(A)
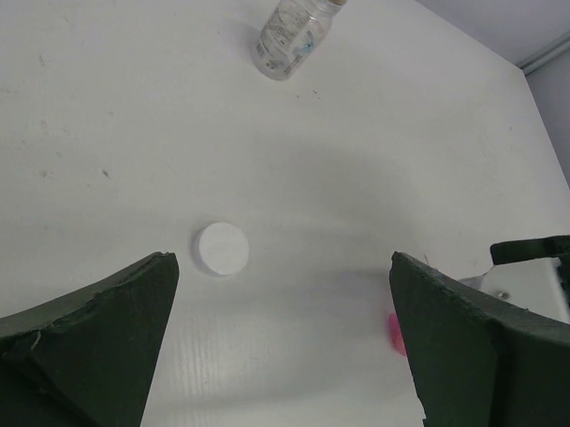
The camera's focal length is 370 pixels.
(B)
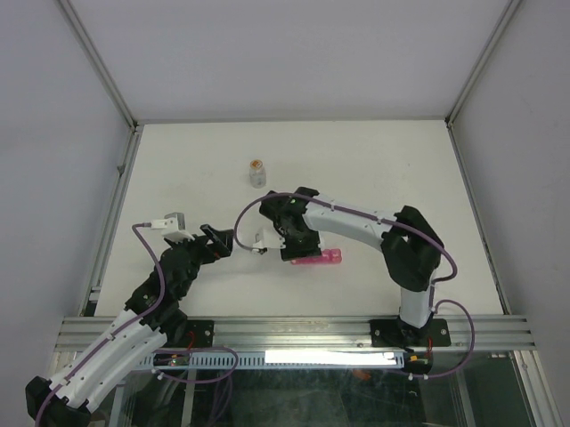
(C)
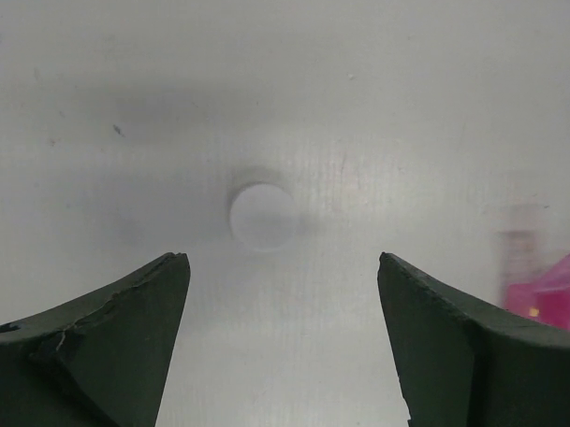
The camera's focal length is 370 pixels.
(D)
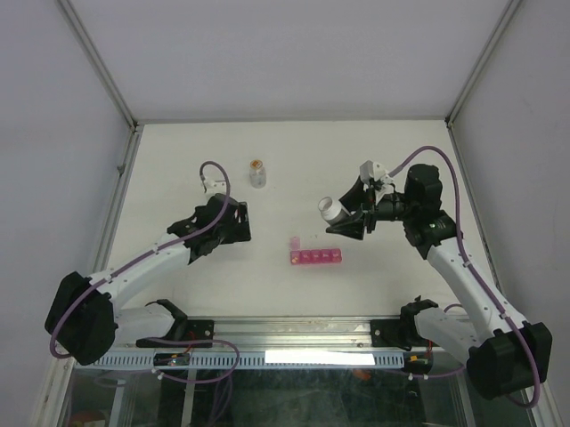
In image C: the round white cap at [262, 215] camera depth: 21 cm
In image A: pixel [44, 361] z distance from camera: 7 cm
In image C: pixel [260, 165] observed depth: 21 cm
